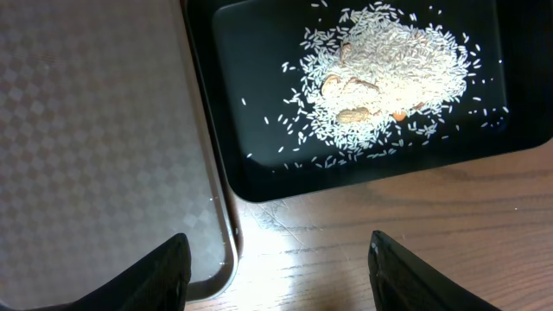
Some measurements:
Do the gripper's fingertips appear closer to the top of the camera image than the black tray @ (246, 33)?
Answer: no
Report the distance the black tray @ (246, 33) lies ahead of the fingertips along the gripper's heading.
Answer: 20.7 cm
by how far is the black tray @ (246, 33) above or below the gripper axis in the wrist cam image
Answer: 6.6 cm up
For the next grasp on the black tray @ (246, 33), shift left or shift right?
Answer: left
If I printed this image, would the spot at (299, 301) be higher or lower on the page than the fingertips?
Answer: lower
